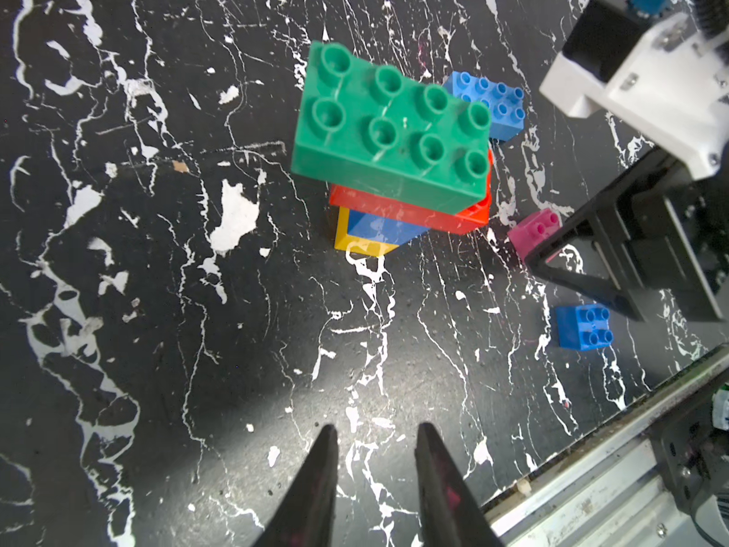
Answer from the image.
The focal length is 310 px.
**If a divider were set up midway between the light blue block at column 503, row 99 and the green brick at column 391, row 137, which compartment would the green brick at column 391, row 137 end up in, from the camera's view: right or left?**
Left

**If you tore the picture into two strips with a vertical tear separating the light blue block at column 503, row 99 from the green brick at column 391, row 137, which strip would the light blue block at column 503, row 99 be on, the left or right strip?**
Right

